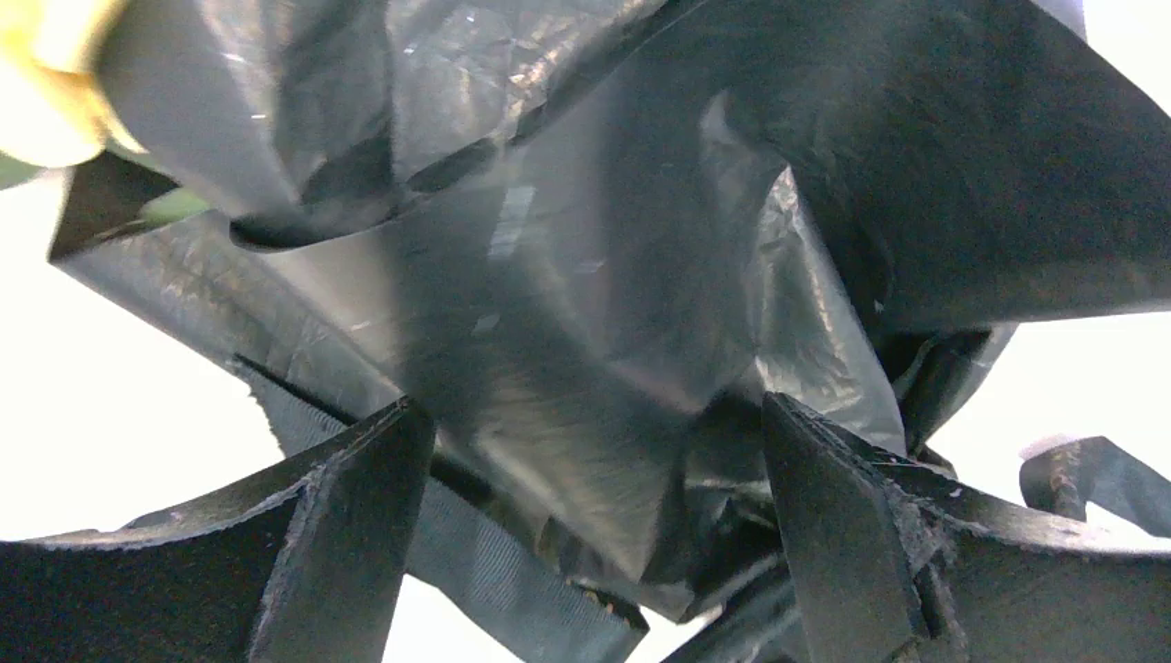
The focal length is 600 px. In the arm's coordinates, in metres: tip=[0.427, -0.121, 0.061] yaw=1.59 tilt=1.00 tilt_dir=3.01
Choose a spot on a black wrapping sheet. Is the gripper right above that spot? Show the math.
Black wrapping sheet: pixel (470, 145)
Where the gripper would land: (566, 406)
Offset right in the picture ≈ -0.033 m
Offset up in the picture ≈ 0.043 m
Picture right, in the arm's axes = (cos(yaw), sin(yaw)) = (cos(1.59), sin(1.59)) = (-0.019, 1.000)
Picture up, in the arm's axes = (-sin(yaw), cos(yaw)) = (-1.000, -0.019)
Move = offset right * picture right + offset up * picture up = -0.033 * (-0.019, 1.000) + 0.043 * (-1.000, -0.019) = (-0.042, -0.034) m
Goal = tip + move = (0.427, -0.121) + (-0.042, -0.034) = (0.385, -0.155) m
Distance to move = sqrt((-0.042)^2 + (-0.034)^2) = 0.054 m
Lined up (within 0.02 m)? 0.054 >= 0.02, so no
